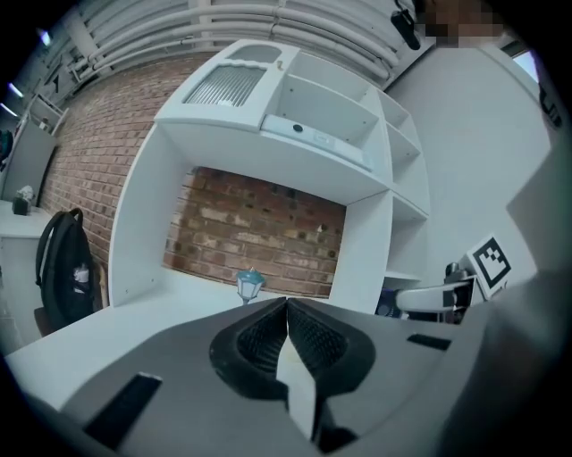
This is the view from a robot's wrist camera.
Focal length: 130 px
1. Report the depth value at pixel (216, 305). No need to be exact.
17 inches
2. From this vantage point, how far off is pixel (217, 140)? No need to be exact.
12 inches
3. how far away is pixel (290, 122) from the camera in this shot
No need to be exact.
11 inches
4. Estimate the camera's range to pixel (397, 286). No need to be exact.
18 inches
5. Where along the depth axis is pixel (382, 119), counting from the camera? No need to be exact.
15 inches
